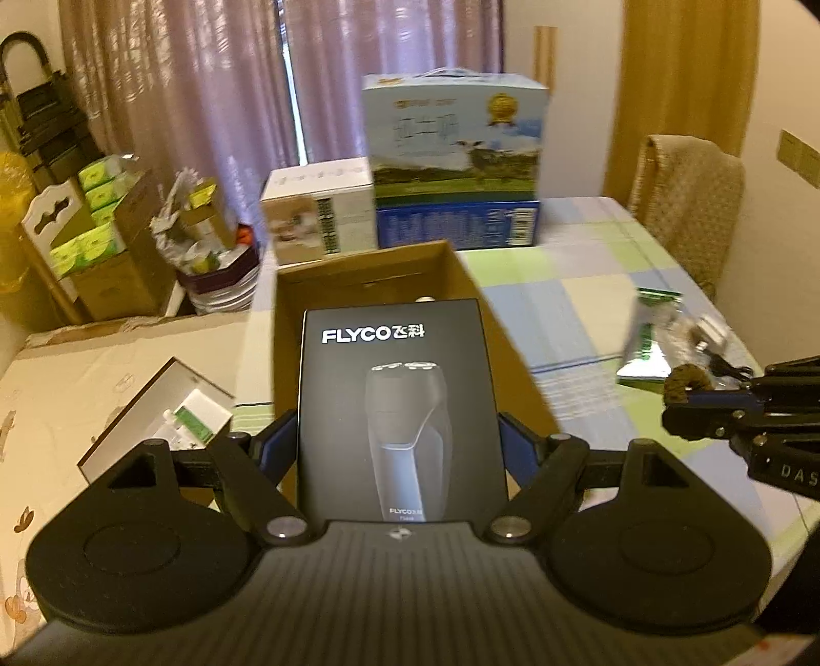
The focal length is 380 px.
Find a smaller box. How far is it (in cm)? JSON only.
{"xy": [479, 225], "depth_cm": 62.8}
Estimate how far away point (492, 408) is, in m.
0.14
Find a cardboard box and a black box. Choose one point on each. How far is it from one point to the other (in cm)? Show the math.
Cardboard box: pixel (320, 209), depth ≈ 59.1 cm
Black box: pixel (400, 440), depth ≈ 13.5 cm
Gap across the image ≈ 26.1 cm
Depth gap = 59.1 − 13.5 = 45.6 cm
Straight-line distance = √(gap across the image² + depth gap²) = √(26.1² + 45.6²) = 52.5 cm
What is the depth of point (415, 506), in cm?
12.3
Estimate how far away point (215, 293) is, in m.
1.10
